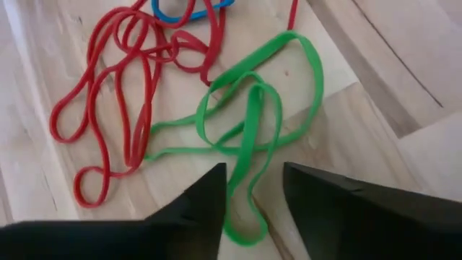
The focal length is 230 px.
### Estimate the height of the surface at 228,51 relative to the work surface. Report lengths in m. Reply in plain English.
Its height is 0.000 m.

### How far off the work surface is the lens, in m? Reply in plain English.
The camera is at 0.115 m.

